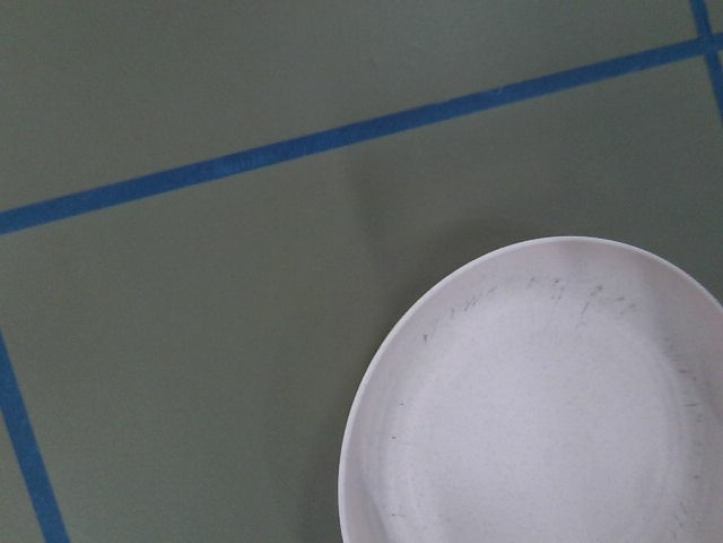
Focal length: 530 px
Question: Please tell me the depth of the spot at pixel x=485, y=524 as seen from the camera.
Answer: The depth is 257 mm.

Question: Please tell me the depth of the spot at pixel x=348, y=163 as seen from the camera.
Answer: The depth is 258 mm.

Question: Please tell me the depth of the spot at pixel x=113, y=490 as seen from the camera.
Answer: The depth is 239 mm.

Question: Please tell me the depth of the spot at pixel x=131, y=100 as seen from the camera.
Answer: The depth is 241 mm.

